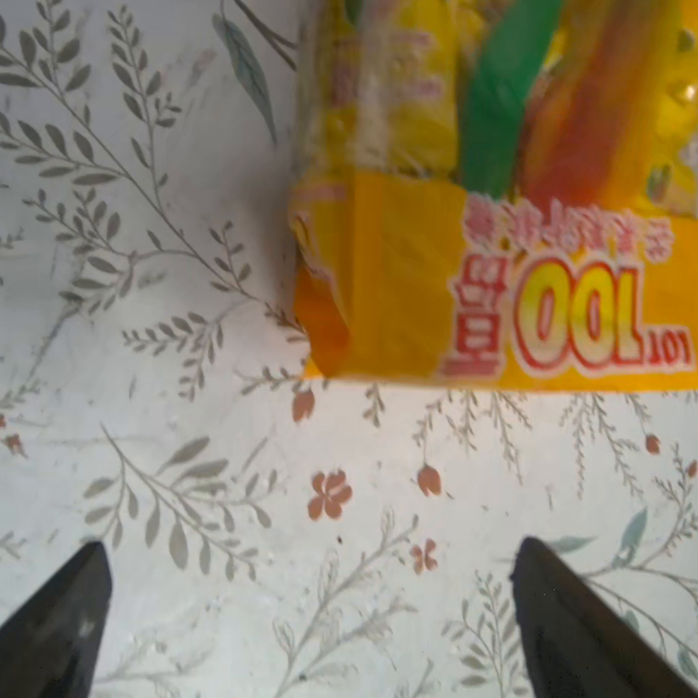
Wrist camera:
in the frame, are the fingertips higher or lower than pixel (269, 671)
higher

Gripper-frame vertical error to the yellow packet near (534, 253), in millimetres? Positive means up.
45

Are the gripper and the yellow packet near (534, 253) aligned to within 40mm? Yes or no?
no

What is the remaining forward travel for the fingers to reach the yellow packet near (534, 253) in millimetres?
44

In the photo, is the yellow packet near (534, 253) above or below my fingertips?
above

